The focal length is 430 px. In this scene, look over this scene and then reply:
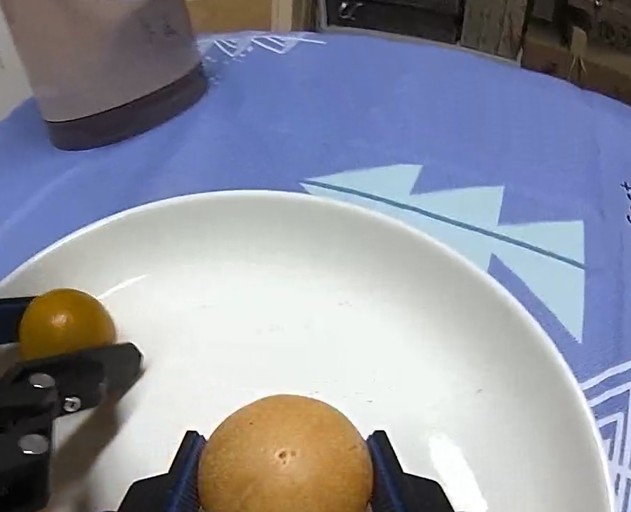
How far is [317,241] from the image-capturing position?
17.2 cm

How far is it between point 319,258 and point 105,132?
0.790 ft

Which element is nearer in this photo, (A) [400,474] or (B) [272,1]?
(A) [400,474]

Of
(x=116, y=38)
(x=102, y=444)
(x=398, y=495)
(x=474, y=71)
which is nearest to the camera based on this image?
(x=398, y=495)

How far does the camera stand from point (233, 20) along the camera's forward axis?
112.4 cm

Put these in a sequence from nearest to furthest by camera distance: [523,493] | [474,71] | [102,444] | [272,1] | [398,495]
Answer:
[398,495] → [523,493] → [102,444] → [474,71] → [272,1]

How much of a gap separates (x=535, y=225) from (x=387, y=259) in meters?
0.111

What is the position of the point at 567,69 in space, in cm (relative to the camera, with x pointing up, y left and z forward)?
(51.0, -64.5, 90.6)

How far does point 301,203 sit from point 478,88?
0.836 feet

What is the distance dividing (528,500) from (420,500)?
5.4 centimetres

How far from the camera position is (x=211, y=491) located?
92mm

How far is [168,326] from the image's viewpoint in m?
0.167

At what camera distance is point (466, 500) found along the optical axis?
113 millimetres

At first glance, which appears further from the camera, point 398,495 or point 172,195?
point 172,195

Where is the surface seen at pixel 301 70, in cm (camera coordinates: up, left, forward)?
(16.8, 1.0, 36.4)

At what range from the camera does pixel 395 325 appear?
156mm

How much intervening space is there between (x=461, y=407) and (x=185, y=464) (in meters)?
0.091

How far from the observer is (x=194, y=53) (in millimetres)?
341

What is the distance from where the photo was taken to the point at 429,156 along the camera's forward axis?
26.3cm

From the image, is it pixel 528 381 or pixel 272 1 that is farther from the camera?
pixel 272 1

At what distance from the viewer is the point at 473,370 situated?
0.449 ft

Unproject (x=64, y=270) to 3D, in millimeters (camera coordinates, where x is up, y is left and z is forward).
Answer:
(-3, 109, 167)

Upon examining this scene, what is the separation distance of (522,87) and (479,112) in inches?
3.56
